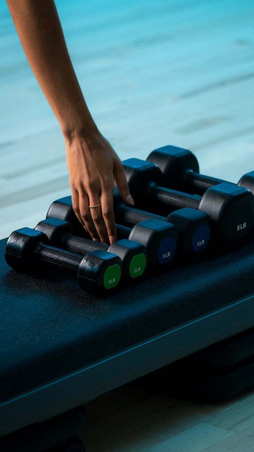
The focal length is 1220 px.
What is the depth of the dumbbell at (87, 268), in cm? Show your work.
Opposite edges: (5, 243), (120, 278)
Physical size ≈ 18.7 cm
Apparent size = √((120 − 5)² + (278 − 243)²) = 120 px
Depth = focal length × physical size / apparent size = 1220 × 18.7 / 120 = 190.1 cm
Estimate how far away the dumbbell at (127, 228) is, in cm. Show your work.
Opposite edges: (51, 204), (178, 248)
Physical size ≈ 21.0 cm
Apparent size = √((178 − 51)² + (248 − 204)²) = 134 px
Depth = focal length × physical size / apparent size = 1220 × 21.0 / 134 = 191.2 cm
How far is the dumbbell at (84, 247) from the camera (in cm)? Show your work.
Opposite edges: (35, 229), (147, 264)
Physical size ≈ 18.5 cm
Apparent size = √((147 − 35)² + (264 − 229)²) = 117 px
Depth = focal length × physical size / apparent size = 1220 × 18.5 / 117 = 192.9 cm
